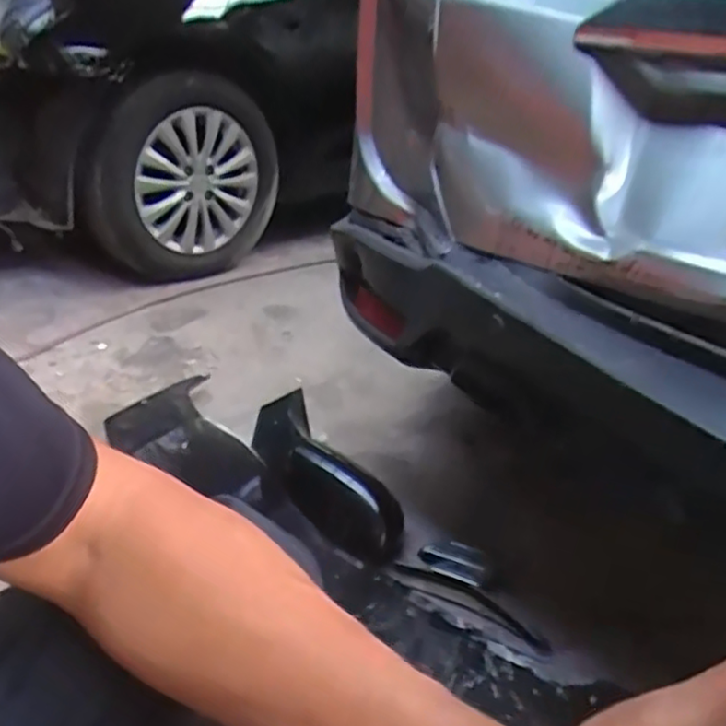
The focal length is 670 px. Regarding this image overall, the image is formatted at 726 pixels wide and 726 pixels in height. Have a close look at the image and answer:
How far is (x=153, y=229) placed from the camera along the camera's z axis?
5.895 feet

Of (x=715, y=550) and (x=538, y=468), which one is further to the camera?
(x=538, y=468)

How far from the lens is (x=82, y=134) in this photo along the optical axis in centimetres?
165.0

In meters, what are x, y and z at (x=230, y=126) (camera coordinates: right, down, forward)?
(-0.355, -0.635, 1.803)

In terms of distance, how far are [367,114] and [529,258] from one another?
0.401 m

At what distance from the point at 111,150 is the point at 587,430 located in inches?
58.12

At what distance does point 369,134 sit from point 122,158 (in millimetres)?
953

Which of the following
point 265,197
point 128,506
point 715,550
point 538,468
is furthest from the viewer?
point 265,197

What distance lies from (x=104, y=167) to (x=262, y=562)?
161.0cm

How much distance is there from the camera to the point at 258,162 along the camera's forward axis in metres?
1.925

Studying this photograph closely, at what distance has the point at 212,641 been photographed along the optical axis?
0.311m

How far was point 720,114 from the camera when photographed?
2.207 feet

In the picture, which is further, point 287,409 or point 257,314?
point 257,314

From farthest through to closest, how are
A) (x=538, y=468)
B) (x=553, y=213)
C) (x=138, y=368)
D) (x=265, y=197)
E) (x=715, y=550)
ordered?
(x=265, y=197) > (x=138, y=368) > (x=538, y=468) > (x=715, y=550) > (x=553, y=213)

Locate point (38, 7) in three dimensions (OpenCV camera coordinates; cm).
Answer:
(-69.2, -75.7, 143.0)

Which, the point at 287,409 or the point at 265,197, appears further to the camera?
the point at 265,197

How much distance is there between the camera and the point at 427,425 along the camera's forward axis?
1.384 meters

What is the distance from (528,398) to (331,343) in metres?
1.060

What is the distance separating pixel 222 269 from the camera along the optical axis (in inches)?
79.63

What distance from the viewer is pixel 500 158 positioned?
2.552 feet

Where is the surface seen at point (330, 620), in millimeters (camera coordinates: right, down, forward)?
(-15, 120, 313)

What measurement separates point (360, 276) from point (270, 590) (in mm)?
684

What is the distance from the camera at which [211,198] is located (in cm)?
186.2
